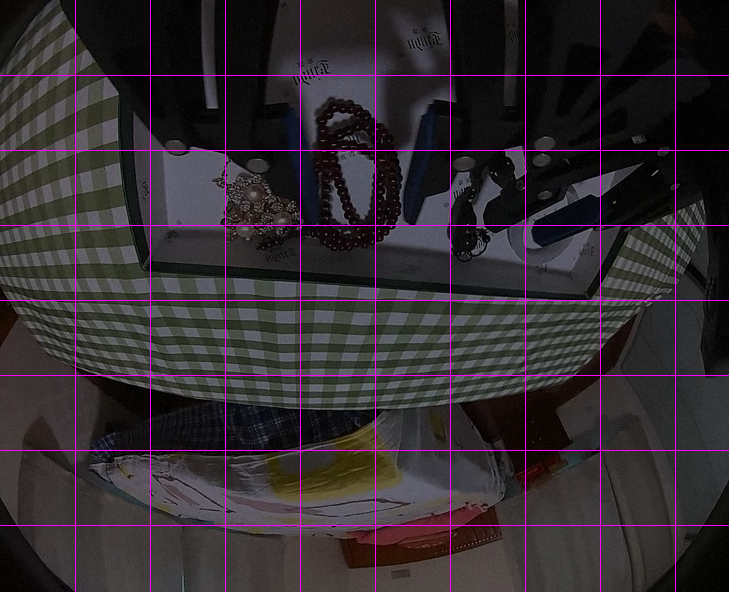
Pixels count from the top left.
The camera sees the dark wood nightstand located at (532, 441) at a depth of 145.5 centimeters.
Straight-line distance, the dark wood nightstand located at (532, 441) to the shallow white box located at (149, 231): 217.6 centimeters.
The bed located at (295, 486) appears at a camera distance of 33.5 centimeters.
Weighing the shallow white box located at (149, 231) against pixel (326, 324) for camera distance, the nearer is the shallow white box located at (149, 231).
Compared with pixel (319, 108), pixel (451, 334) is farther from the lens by 13.1 centimeters.
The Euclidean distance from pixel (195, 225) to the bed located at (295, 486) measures 38.9 centimeters.
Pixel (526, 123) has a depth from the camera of 6.0 centimeters.
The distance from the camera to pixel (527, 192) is 10.3 centimeters.
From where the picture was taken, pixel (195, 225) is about 14.0 centimeters away.
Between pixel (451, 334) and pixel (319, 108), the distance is 21.1 centimeters.
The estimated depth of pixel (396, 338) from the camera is 23.9 centimeters.
